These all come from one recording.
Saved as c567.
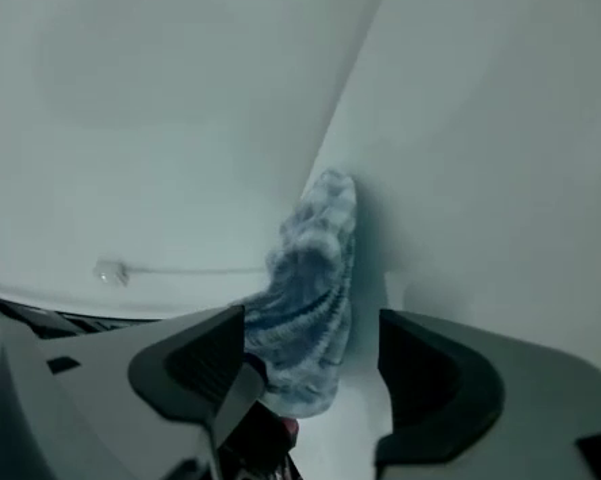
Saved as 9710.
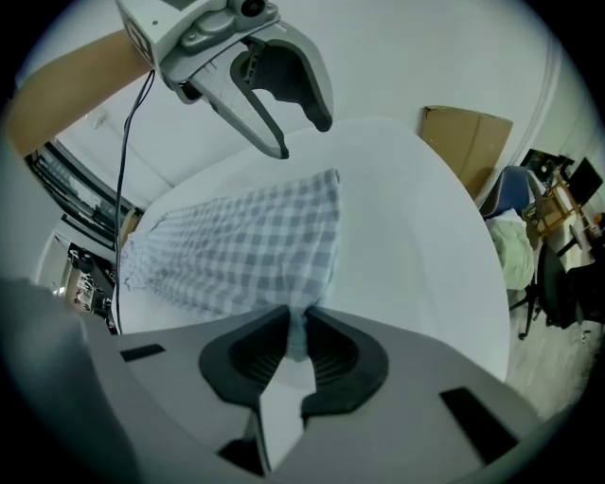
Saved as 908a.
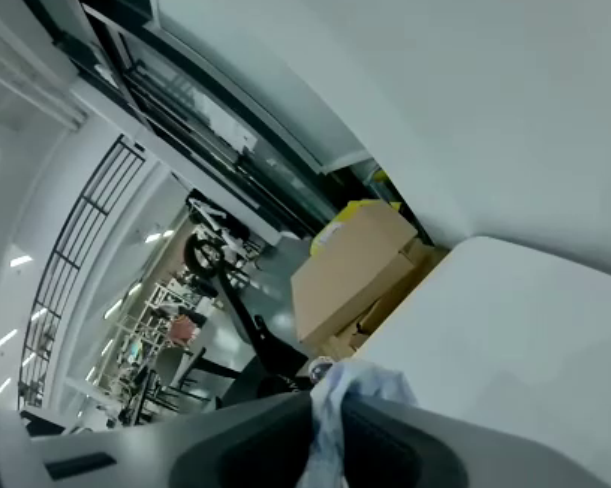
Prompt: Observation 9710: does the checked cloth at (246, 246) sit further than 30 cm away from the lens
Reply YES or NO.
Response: NO

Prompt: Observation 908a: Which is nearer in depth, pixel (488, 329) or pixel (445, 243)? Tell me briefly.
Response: Pixel (488, 329), it seems.

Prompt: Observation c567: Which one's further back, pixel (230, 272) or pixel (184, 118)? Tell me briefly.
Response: Pixel (230, 272) is more distant.

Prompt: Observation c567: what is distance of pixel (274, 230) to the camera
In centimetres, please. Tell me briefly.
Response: About 49.9 cm from the camera.

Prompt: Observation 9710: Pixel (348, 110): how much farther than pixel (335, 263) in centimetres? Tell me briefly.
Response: Roughly 20.6 cm farther from the camera.

